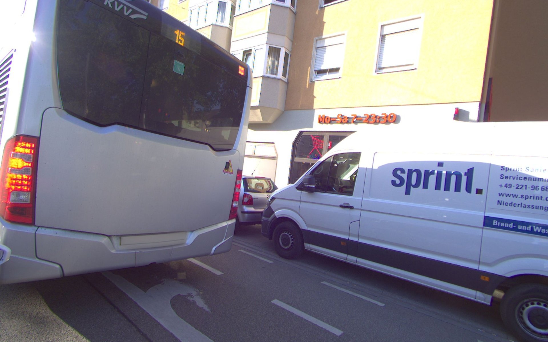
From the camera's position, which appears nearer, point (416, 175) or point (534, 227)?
point (534, 227)

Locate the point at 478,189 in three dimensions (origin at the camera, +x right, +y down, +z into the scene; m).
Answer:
(2.60, 0.13, 3.61)

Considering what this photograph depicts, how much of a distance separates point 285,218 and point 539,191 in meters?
3.77

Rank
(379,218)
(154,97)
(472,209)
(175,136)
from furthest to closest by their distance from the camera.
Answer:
1. (379,218)
2. (472,209)
3. (175,136)
4. (154,97)

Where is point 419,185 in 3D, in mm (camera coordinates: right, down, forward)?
(2064, 101, 4034)

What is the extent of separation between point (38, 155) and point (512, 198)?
16.1 feet

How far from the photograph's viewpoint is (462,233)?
3.67 meters

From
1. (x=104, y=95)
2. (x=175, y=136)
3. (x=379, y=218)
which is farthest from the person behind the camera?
(x=379, y=218)

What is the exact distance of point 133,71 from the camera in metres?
2.67

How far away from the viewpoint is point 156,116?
2.93 metres

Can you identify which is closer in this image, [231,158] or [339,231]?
[231,158]

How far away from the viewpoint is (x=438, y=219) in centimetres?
385

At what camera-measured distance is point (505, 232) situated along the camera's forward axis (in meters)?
3.39

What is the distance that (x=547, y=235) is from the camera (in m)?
3.14

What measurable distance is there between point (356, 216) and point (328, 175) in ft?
2.69

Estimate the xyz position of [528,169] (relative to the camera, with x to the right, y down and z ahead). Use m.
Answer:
(2.97, -0.11, 3.29)

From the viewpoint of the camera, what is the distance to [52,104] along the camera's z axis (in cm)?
225

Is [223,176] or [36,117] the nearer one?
[36,117]

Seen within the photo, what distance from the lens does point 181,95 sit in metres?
3.11

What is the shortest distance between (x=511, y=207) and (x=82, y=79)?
4.72 m

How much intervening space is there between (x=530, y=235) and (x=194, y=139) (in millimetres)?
4030

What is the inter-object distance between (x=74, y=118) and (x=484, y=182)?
461 centimetres

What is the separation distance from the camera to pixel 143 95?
2762mm
